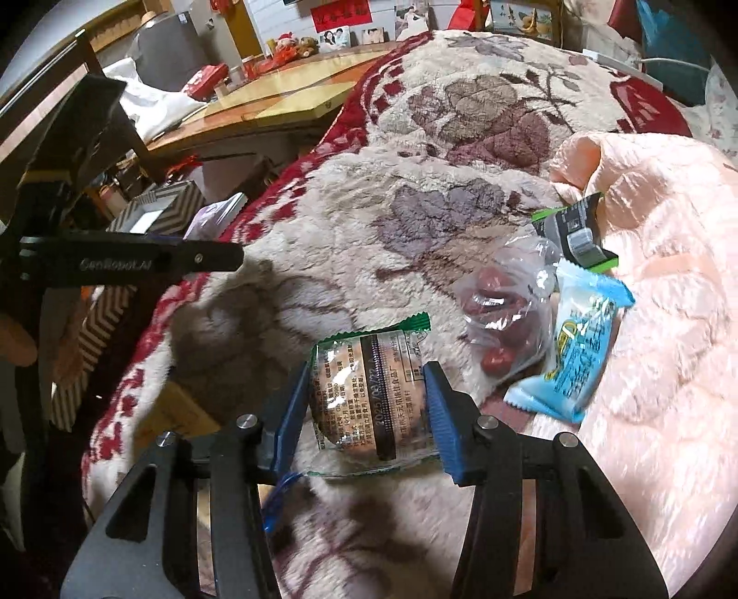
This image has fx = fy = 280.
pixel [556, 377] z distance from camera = 0.107 metres
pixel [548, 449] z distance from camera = 0.065 metres
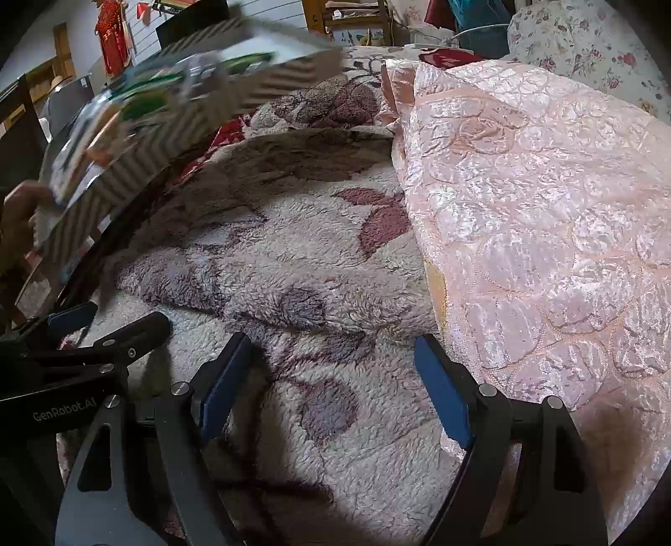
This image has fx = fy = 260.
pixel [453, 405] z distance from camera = 0.068 metres
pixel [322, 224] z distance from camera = 0.173 metres
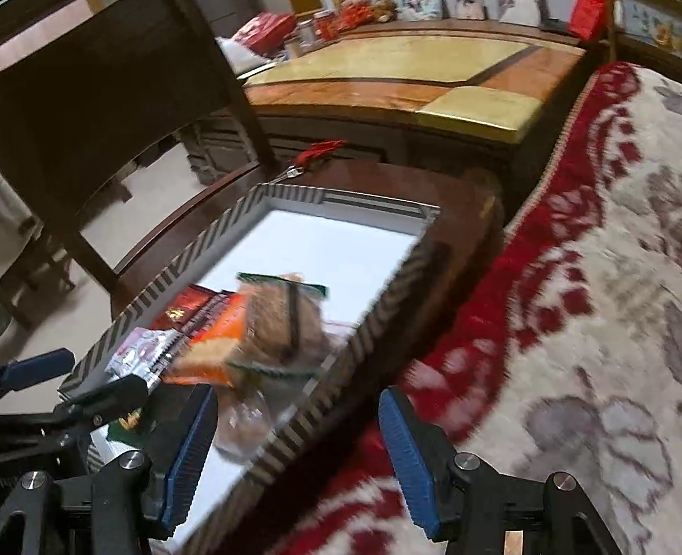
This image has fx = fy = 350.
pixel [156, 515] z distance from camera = 0.053 metres
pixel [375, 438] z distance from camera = 0.223 metres
